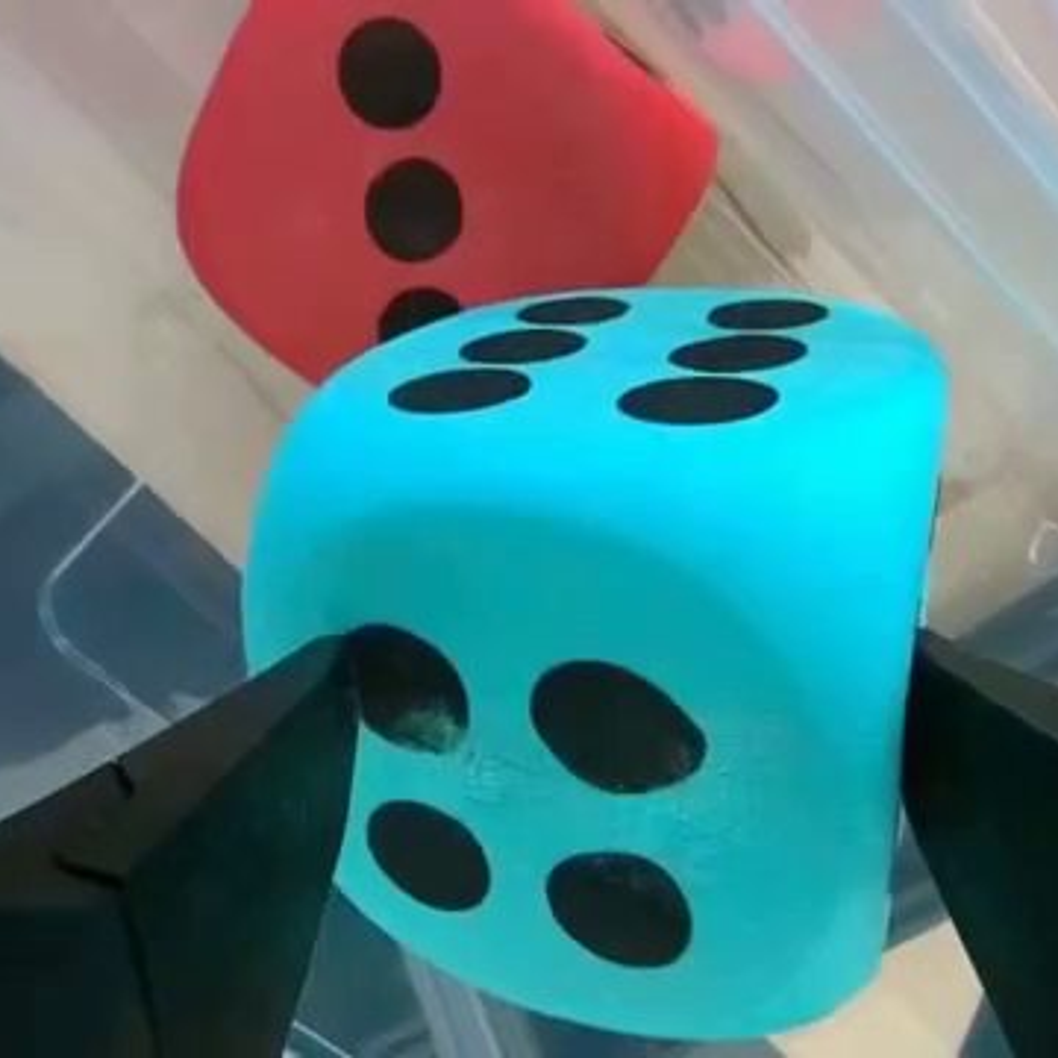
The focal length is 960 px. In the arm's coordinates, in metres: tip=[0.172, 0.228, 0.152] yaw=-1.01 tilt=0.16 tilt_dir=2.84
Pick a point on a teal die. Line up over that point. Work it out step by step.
Teal die: pixel (601, 486)
Where the gripper would land: (640, 687)
Gap right in the image ≈ -0.005 m
Gap up in the image ≈ 0.027 m
Image right, in the arm's axes = (cos(yaw), sin(yaw)) = (cos(-1.01), sin(-1.01)) = (0.532, -0.847)
Image up, in the arm's axes = (-sin(yaw), cos(yaw)) = (0.847, 0.532)
Move = gap right × image right + gap up × image up = -0.005 × (0.532, -0.847) + 0.027 × (0.847, 0.532) = (0.020, 0.019) m
Target = tip + move = (0.172, 0.228) + (0.020, 0.019) = (0.192, 0.247) m
Length of the move = √(0.020² + 0.019²) = 0.028 m
Lined up to begin with (within 0.02 m)? 0.028 ≥ 0.02, so no
